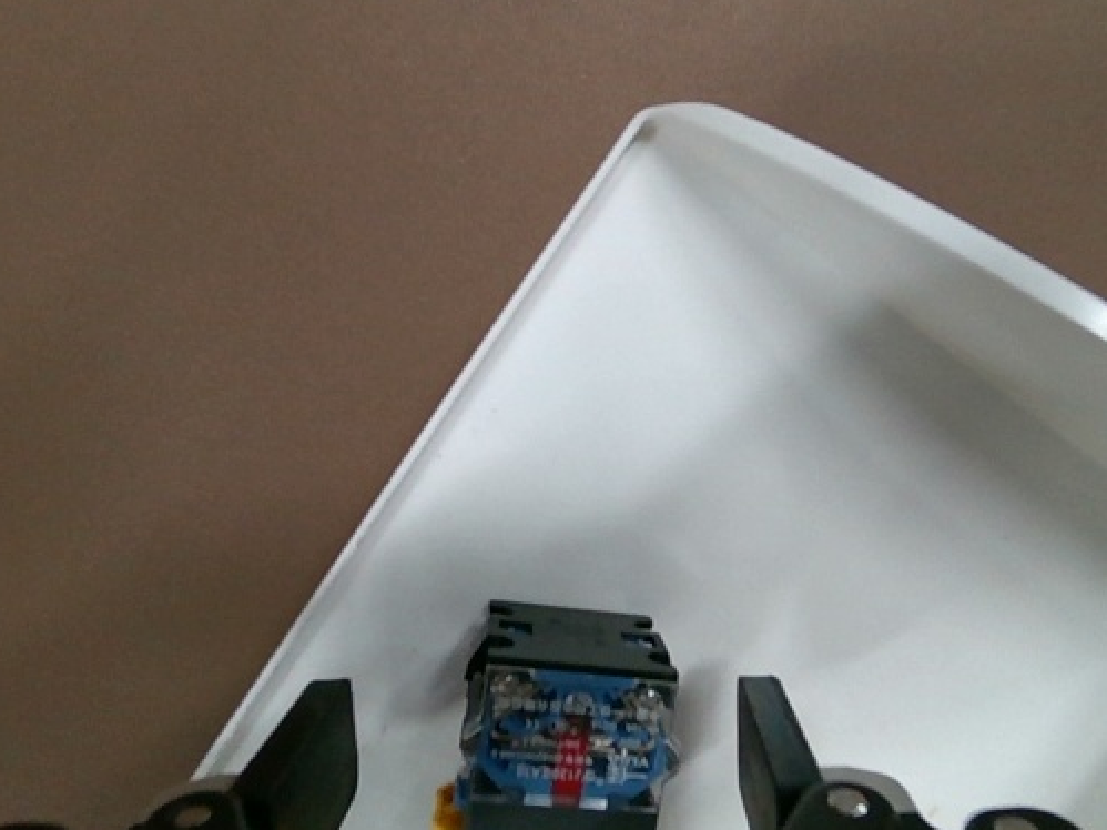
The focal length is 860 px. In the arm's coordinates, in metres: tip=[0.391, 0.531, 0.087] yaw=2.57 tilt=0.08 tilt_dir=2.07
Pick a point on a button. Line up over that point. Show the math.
Button: pixel (564, 733)
Where the gripper would land: (545, 711)
Error right in the picture ≈ 0.003 m
Error up in the picture ≈ 0.006 m, after correcting for the viewing angle (in raw pixels, the point is below the landing spot)
Picture right, in the arm's axes = (cos(yaw), sin(yaw)) = (cos(2.57), sin(2.57)) = (-0.841, 0.541)
Picture up, in the arm's axes = (-sin(yaw), cos(yaw)) = (-0.541, -0.841)
Move = error right × picture right + error up × picture up = 0.003 × (-0.841, 0.541) + 0.006 × (-0.541, -0.841) = (-0.006, -0.003) m
Target = tip + move = (0.391, 0.531) + (-0.006, -0.003) = (0.385, 0.528) m
Length of the move = √((-0.006)² + (-0.003)²) = 0.007 m
Lined up to begin with (within 0.02 m)? 0.007 < 0.02, so yes
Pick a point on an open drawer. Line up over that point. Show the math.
Open drawer: pixel (819, 509)
Where the gripper would land: (545, 711)
Error right in the picture ≈ 0.058 m
Error up in the picture ≈ 0.034 m
Picture right, in the arm's axes = (cos(yaw), sin(yaw)) = (cos(2.57), sin(2.57)) = (-0.841, 0.541)
Picture up, in the arm's axes = (-sin(yaw), cos(yaw)) = (-0.541, -0.841)
Move = error right × picture right + error up × picture up = 0.058 × (-0.841, 0.541) + 0.034 × (-0.541, -0.841) = (-0.067, 0.003) m
Target = tip + move = (0.391, 0.531) + (-0.067, 0.003) = (0.324, 0.534) m
Length of the move = √((-0.067)² + 0.003²) = 0.067 m
Lined up to begin with (within 0.02 m)? 0.067 ≥ 0.02, so no
